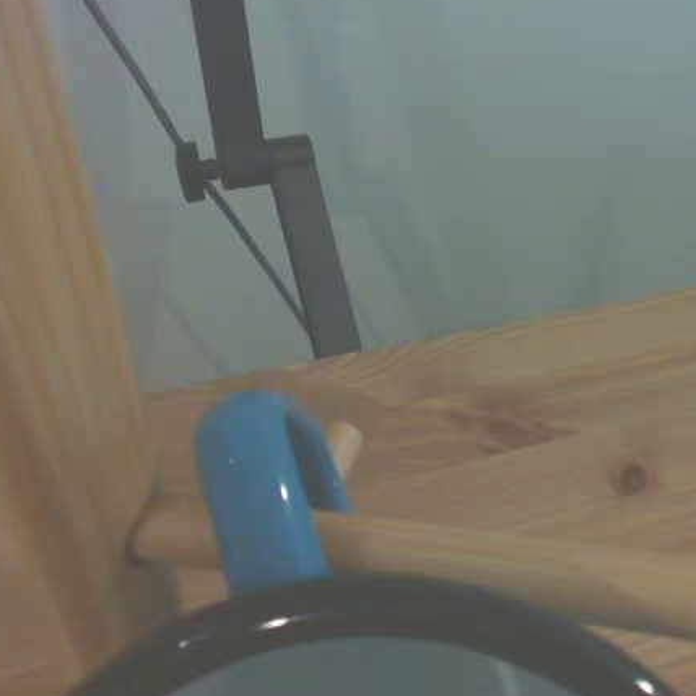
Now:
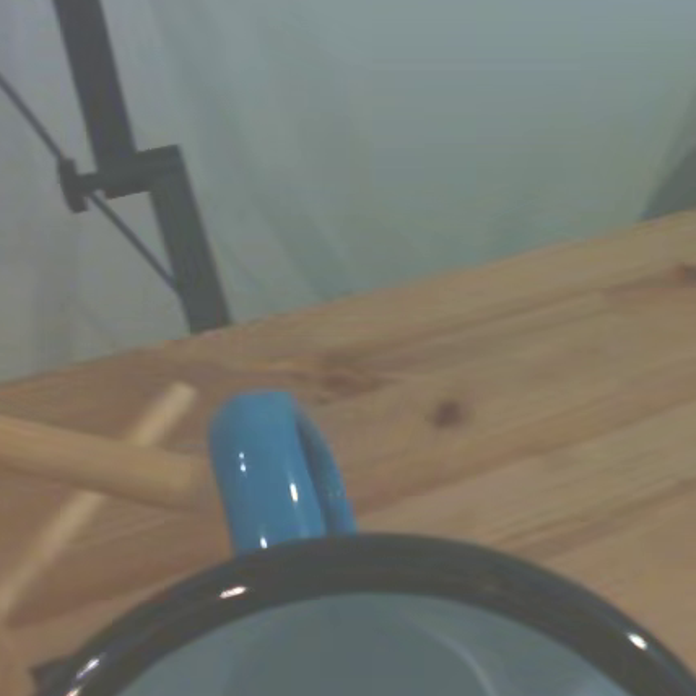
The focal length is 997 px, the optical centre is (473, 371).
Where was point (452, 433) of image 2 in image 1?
[642, 503]
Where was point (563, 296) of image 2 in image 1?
out of view
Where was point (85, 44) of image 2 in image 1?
[228, 12]
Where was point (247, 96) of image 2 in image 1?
[364, 82]
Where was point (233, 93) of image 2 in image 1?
[349, 77]
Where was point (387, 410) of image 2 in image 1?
[563, 469]
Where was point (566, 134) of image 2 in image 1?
[686, 148]
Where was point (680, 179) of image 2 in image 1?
out of view
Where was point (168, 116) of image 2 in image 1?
[276, 96]
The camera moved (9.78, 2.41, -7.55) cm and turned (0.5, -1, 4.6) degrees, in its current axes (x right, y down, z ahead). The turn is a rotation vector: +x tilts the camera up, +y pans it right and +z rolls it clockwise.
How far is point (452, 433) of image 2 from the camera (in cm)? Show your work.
Match in image 1: (642, 503)
Lens distortion: small
With the camera's turn undone = (642, 503) rotated by (-0.5, 1, -4.6) degrees = (671, 498)
Disparity in x = 671 − 452 = 219 px
Pixels from centre = 671 − 473 = 198 px
Depth = (focal length × move right − pixels from centre × move ahead) ÷ disparity = (997 × 9.78 − 198 × (-7.55)) ÷ 219 = (9750.66 − (-1494.9)) ÷ 219 = 11245.56 ÷ 219 = 51.3 cm
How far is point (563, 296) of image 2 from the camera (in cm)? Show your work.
Match in image 1: out of view, so can't triangulate
Depth by eye ≈ 60.5 cm
